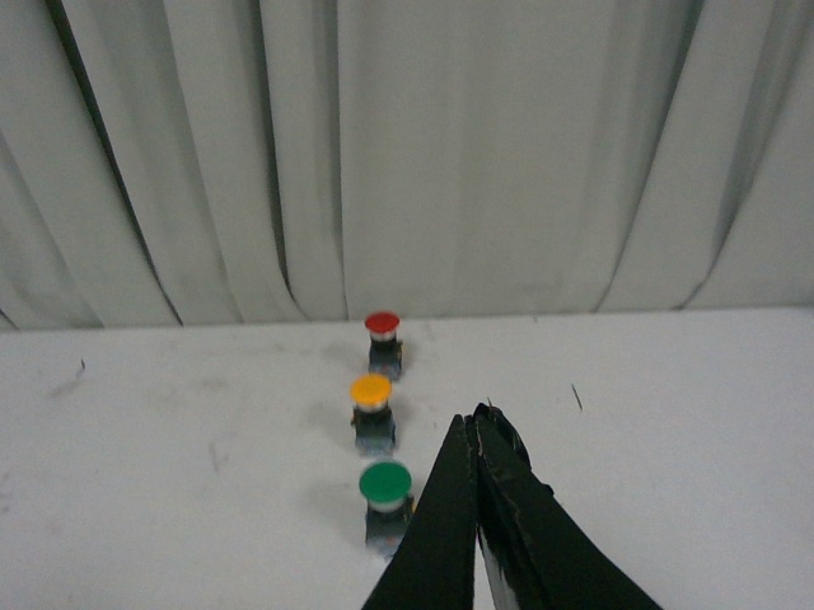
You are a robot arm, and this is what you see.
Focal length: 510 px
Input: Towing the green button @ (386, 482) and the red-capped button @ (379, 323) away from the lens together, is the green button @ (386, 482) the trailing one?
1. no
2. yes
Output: 2.
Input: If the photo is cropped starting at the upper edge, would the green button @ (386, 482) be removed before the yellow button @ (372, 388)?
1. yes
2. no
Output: 2.
